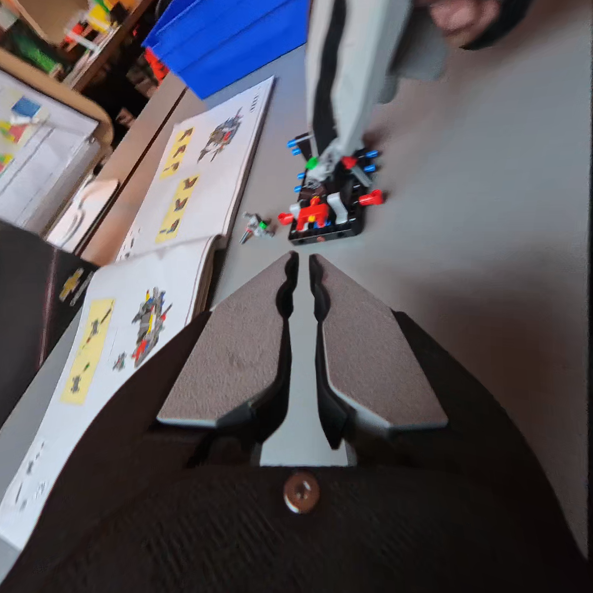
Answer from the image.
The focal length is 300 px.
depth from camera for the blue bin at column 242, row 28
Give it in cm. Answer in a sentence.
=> The distance from the camera to the blue bin at column 242, row 28 is 38.3 cm.
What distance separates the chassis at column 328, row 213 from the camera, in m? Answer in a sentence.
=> The estimated depth of the chassis at column 328, row 213 from the camera is 0.218 m.
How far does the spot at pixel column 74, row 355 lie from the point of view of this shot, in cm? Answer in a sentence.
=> The distance from the camera to the spot at pixel column 74, row 355 is 33.1 cm.
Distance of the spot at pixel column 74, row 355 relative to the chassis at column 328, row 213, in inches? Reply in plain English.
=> Straight-line distance, the chassis at column 328, row 213 to the spot at pixel column 74, row 355: 12.3 in.
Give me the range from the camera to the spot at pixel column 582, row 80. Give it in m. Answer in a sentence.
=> The spot at pixel column 582, row 80 lies at roughly 0.170 m from the camera.
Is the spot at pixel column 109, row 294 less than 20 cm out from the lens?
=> No
